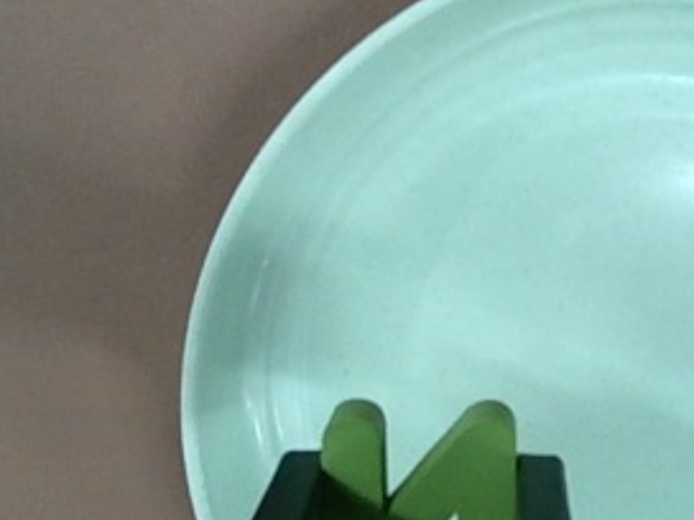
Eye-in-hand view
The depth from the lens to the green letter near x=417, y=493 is 154mm.
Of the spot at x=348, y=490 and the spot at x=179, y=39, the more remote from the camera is the spot at x=179, y=39.
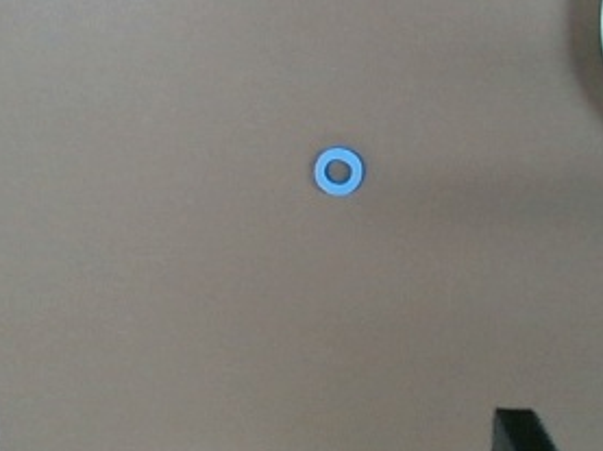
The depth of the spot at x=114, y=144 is 576mm.
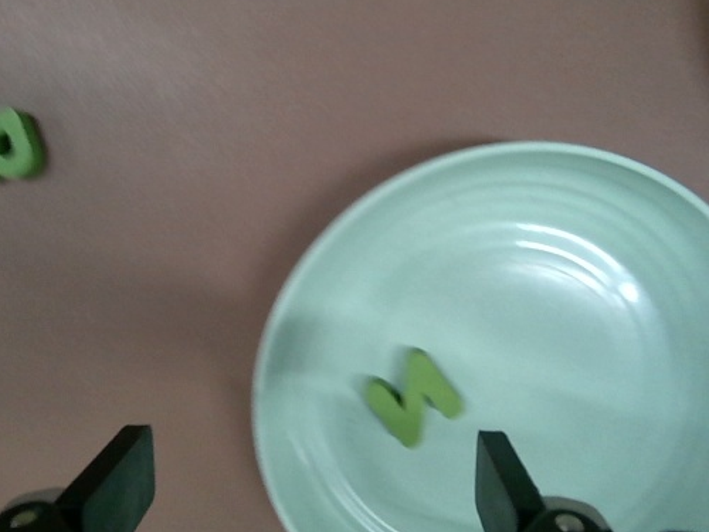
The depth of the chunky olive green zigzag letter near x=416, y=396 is 219mm.
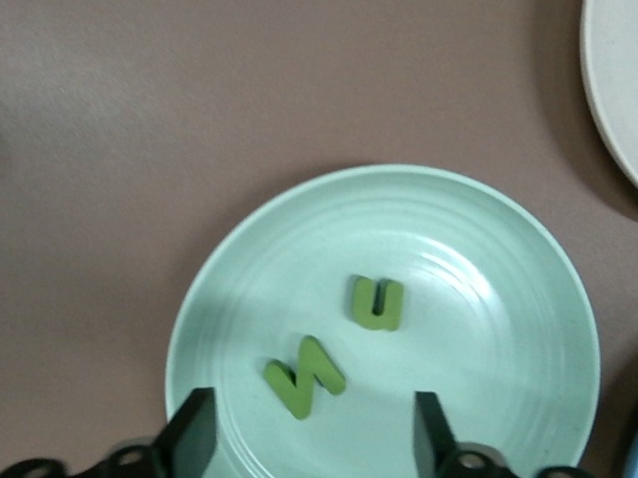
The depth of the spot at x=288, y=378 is 220mm.
